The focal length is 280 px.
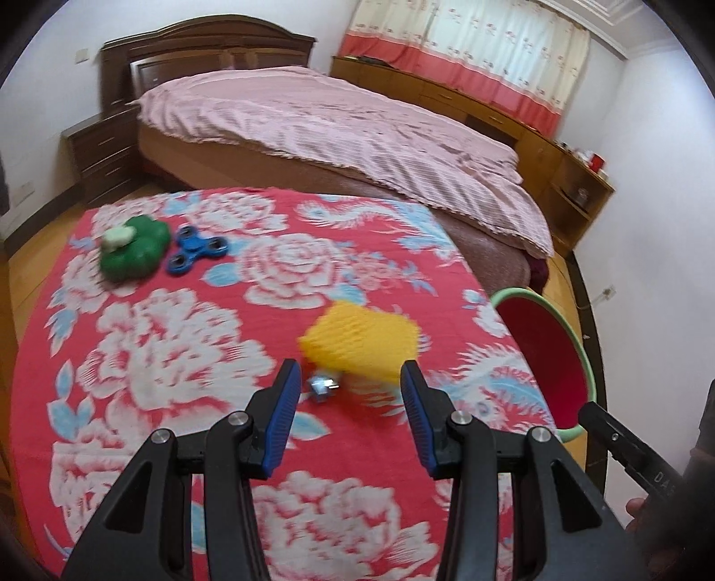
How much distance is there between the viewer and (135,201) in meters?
0.289

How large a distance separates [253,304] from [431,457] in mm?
206

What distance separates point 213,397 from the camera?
174mm

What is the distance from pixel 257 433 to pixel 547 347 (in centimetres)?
50.0

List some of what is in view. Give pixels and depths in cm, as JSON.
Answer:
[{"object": "table", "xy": [133, 357], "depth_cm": 16.9}]

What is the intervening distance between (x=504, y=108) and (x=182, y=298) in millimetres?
3380

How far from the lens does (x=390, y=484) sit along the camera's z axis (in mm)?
161

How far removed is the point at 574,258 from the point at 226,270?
8.071 ft

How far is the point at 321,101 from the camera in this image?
1.197 metres

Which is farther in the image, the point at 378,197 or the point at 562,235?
the point at 562,235

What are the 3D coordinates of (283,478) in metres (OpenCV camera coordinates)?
(-0.047, 0.122, 0.150)

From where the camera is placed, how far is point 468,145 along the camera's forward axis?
1178 millimetres

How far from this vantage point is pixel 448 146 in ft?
3.142

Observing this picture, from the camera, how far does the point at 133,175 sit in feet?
3.485

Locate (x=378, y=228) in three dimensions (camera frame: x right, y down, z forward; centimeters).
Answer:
(3.2, -9.1, 36.2)

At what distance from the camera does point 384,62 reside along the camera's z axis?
2235 millimetres

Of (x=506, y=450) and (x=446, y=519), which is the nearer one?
(x=506, y=450)

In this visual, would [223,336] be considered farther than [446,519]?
Yes
